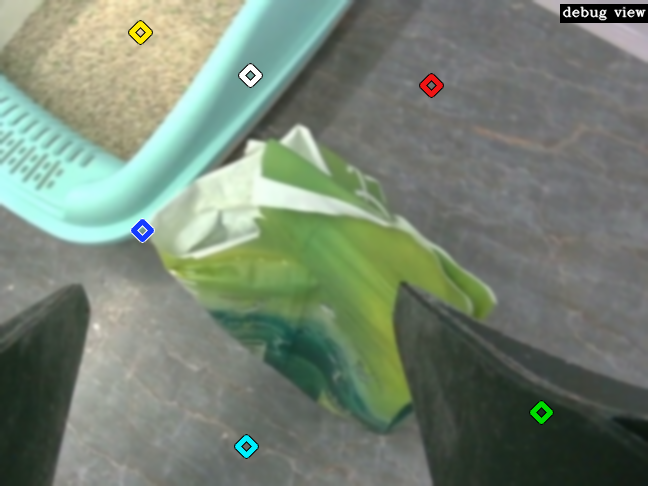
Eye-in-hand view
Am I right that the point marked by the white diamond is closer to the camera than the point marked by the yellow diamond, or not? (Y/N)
Y
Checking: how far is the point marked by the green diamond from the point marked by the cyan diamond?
The point marked by the green diamond and the point marked by the cyan diamond are 438 millimeters apart.
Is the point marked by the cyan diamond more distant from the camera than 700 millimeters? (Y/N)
N
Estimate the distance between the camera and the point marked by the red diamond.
The point marked by the red diamond appears at a camera distance of 582 millimeters.
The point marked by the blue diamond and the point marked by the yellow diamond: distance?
The estimated distance from the point marked by the yellow diamond to the point marked by the blue diamond is 270 millimeters.
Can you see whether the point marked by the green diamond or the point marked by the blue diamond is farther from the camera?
Of the point marked by the green diamond and the point marked by the blue diamond, the one with the larger depth is the point marked by the blue diamond.
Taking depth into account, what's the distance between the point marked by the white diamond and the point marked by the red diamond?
From the point marked by the white diamond to the point marked by the red diamond it is 221 millimeters.
